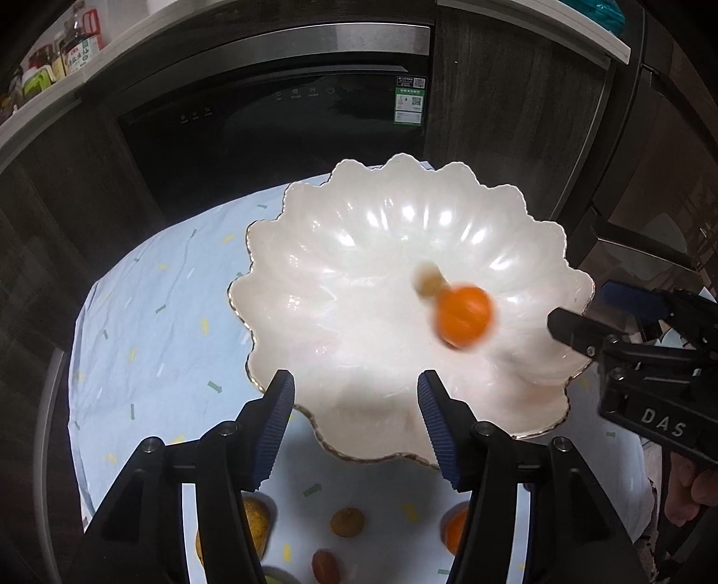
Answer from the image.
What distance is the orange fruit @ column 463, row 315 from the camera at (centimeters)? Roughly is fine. 19 cm
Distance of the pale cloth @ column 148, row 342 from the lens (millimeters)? 222 mm
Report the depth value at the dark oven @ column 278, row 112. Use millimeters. 353 mm
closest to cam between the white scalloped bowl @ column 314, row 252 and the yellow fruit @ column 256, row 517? the yellow fruit
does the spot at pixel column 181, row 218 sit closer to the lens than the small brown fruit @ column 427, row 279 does no
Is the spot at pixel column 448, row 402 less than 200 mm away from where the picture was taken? yes
